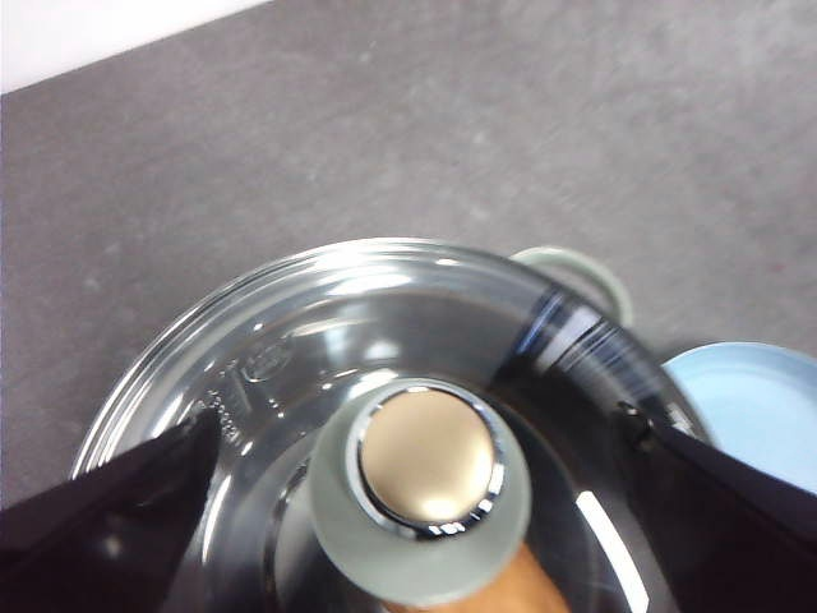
### width check, the knob at (428, 491) vs 2cm: is it wider
yes

### How far from the camera would you say the knob at (428, 491) is?
16.4cm

### Give me the depth of the potato at (511, 594).
23.8cm

